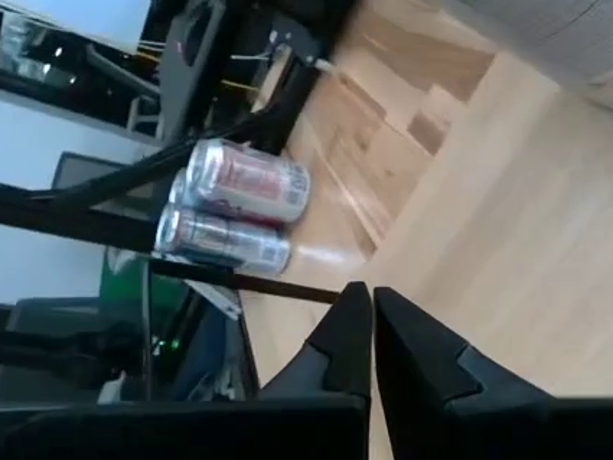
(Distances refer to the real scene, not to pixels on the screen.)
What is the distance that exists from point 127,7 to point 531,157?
2996 mm

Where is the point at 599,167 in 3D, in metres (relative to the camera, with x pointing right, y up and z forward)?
(0.122, 0.026, 0.185)

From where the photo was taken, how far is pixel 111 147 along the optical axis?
3260 mm

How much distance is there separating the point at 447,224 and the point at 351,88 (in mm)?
275

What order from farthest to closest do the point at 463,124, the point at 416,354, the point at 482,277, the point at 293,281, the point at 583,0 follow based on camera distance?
the point at 293,281 > the point at 463,124 > the point at 482,277 > the point at 583,0 > the point at 416,354

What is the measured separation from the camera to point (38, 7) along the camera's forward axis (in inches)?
101.45

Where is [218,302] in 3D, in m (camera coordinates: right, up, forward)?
(-0.116, -0.096, 0.630)

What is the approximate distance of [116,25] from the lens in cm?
273.9

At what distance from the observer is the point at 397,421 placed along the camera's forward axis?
0.080 m

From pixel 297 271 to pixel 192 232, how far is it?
115mm

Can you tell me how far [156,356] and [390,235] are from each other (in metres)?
0.618

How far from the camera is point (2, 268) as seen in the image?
3040 mm

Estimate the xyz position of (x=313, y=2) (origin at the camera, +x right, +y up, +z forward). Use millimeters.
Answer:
(9, 259, 525)

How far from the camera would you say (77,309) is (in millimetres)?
1909

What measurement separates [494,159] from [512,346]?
0.095 metres

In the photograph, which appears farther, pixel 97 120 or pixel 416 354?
pixel 97 120

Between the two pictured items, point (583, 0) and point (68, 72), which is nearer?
point (583, 0)

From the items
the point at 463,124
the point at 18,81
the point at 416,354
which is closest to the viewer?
the point at 416,354

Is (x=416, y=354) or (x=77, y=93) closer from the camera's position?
(x=416, y=354)

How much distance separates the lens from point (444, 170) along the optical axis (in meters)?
0.267

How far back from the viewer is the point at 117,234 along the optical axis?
621 millimetres

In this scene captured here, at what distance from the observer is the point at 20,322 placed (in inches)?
72.50
